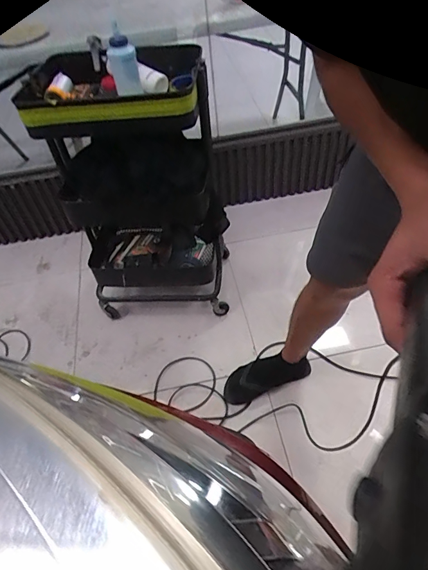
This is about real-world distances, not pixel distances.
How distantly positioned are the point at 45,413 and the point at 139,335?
1.116 m

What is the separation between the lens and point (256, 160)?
1.662 metres

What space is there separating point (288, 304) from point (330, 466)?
2.052ft

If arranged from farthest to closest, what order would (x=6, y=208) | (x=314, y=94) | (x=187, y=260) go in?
1. (x=314, y=94)
2. (x=6, y=208)
3. (x=187, y=260)

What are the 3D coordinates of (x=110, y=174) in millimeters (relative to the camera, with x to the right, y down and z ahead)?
(-275, -294, 1053)

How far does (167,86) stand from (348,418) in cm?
103.3

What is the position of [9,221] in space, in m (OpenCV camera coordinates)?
(-0.854, -0.268, 1.653)

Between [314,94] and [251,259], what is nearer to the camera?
[251,259]

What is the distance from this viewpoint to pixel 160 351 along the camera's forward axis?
1.339m

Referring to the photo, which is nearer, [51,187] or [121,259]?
[121,259]

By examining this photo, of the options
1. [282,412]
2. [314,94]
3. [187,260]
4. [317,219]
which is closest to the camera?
[282,412]

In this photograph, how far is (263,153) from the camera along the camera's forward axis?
1.648 metres

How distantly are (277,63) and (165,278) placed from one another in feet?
6.240

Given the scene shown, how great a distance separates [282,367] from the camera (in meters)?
1.249

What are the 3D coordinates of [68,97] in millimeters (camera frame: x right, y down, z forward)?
(-353, -456, 957)

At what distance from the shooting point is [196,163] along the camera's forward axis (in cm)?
110.7

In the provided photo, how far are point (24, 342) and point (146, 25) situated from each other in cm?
122.4

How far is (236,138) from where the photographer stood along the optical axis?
5.409 ft

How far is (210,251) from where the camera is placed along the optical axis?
1388mm

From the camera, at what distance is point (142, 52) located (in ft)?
3.220

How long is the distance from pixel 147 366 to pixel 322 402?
564 millimetres

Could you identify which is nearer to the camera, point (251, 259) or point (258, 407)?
point (258, 407)

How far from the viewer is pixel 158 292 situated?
144.1 centimetres
